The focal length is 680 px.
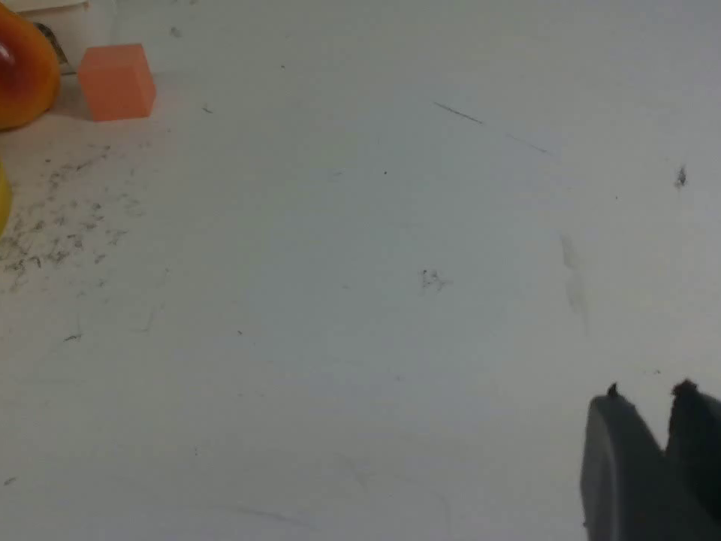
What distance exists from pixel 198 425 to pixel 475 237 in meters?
0.161

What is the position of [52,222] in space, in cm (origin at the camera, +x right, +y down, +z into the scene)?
(-17.0, -2.7, 38.1)

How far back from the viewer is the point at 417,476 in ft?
0.808

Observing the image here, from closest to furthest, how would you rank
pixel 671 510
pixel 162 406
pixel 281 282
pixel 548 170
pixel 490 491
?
pixel 671 510 → pixel 490 491 → pixel 162 406 → pixel 281 282 → pixel 548 170

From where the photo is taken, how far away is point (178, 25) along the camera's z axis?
568 millimetres

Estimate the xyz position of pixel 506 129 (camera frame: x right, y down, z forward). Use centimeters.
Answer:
(8.8, -8.5, 40.9)

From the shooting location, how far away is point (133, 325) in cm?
31.6

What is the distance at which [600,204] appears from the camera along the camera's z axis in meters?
0.349

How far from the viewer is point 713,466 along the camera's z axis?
100 millimetres

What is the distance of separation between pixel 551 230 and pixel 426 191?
71mm

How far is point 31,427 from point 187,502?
80 millimetres

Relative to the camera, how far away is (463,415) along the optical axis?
0.263 meters

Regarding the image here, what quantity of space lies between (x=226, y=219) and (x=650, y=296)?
216 mm

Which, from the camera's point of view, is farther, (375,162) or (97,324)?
(375,162)

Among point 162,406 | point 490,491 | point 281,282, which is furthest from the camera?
point 281,282

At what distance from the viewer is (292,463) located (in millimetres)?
255

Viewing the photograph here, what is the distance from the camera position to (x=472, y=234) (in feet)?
1.121

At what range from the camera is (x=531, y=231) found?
34.0 cm

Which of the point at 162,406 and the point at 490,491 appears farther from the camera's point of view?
the point at 162,406

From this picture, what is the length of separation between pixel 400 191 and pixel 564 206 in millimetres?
87

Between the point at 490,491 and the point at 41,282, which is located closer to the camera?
the point at 490,491

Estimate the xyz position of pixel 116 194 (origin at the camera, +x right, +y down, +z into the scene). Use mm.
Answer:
(-141, -43, 395)

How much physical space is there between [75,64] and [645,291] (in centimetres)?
41.6
